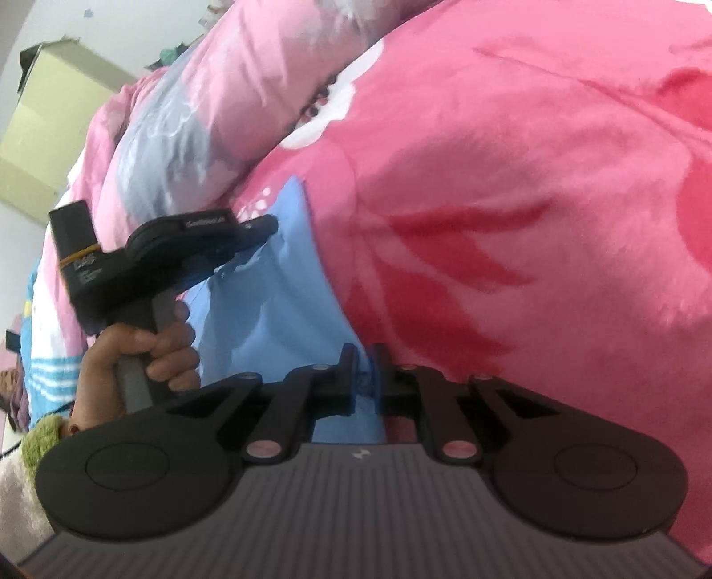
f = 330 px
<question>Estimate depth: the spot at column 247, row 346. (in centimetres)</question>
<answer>About 22.7 cm.</answer>
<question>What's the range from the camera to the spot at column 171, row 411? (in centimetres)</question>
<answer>About 6.5 cm.</answer>
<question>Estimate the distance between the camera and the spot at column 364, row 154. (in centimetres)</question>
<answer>About 22.5 cm.</answer>
